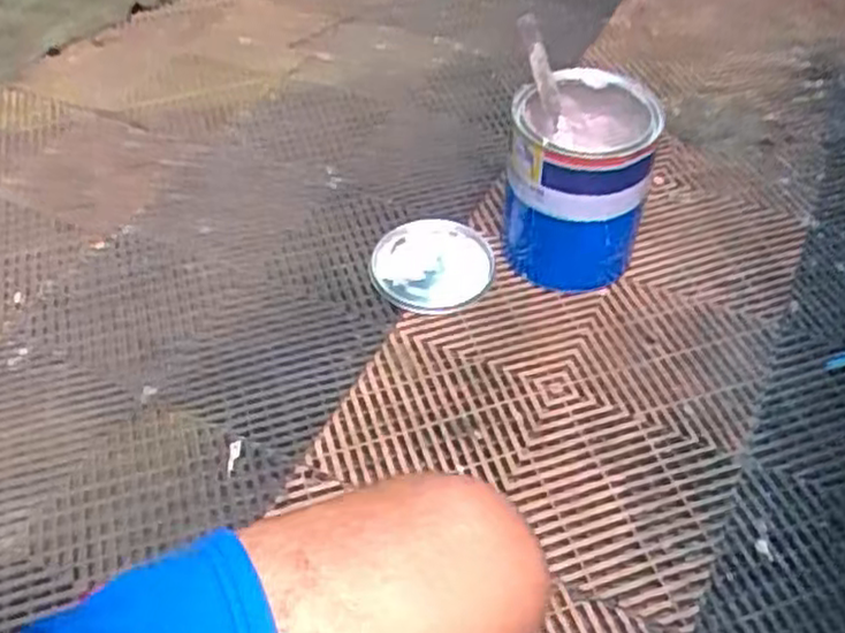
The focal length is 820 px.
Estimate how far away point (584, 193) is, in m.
0.891
